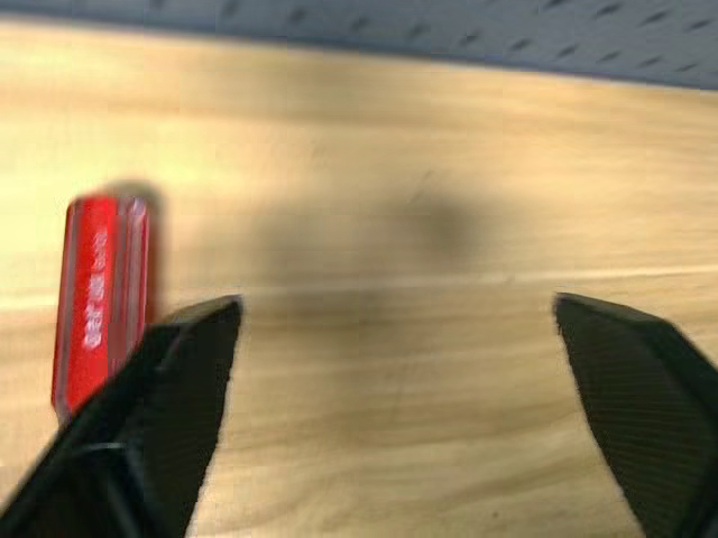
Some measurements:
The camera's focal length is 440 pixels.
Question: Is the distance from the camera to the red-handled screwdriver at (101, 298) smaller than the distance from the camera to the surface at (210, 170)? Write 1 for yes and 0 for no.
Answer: 1

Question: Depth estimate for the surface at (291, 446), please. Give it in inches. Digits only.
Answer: 6

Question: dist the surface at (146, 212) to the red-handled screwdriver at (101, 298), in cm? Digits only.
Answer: 3

